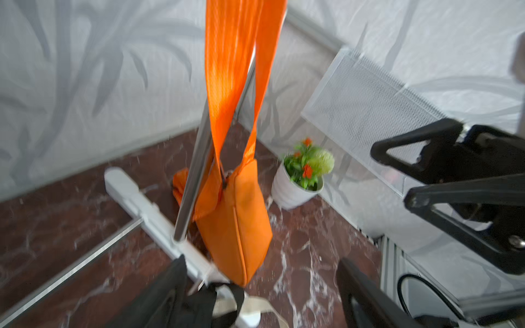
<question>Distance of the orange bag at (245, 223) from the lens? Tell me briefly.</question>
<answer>Estimated at 23.9 cm.</answer>
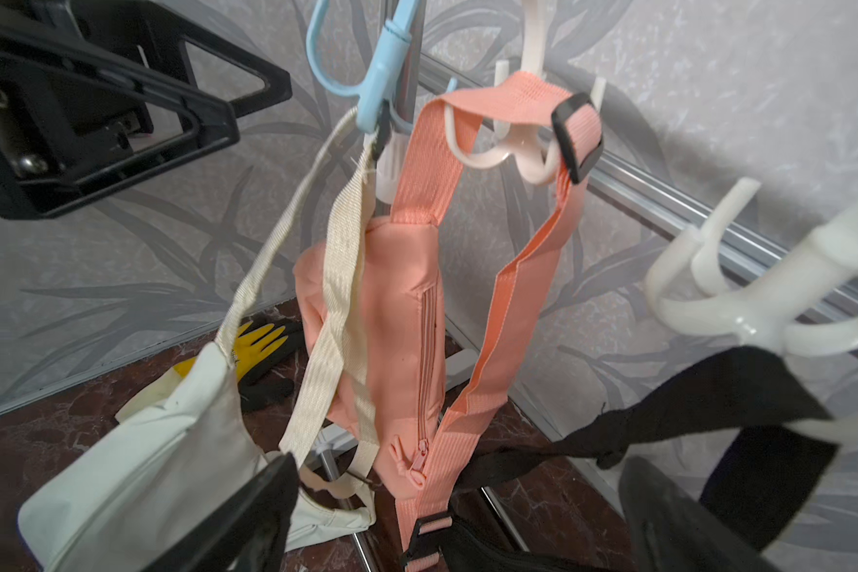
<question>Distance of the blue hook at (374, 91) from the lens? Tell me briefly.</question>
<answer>Estimated at 15.5 cm.</answer>
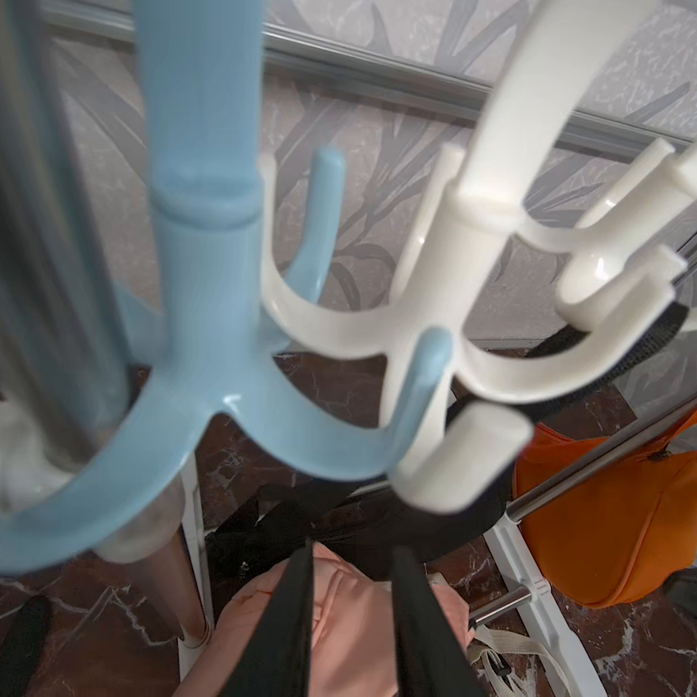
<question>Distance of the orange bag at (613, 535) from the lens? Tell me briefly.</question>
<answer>Estimated at 37.6 cm.</answer>
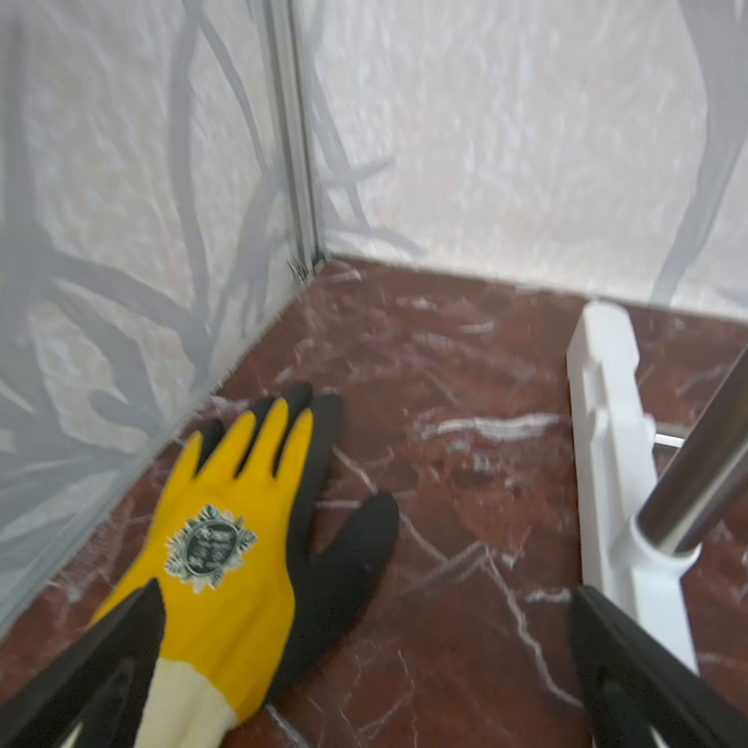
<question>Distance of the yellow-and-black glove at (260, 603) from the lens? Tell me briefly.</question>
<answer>Estimated at 18.9 cm.</answer>
